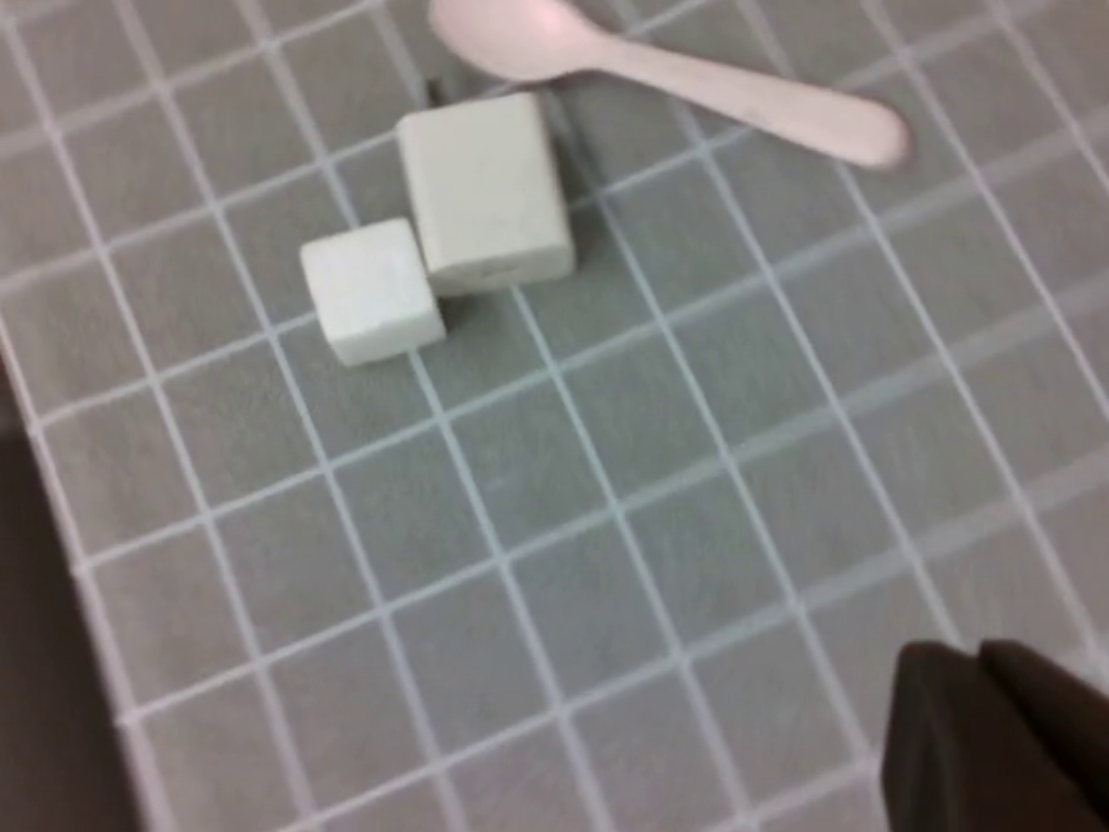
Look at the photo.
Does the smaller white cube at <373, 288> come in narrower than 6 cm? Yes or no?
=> Yes
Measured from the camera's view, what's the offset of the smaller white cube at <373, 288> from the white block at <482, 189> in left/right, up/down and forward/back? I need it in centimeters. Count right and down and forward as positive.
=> -3, +3, -1
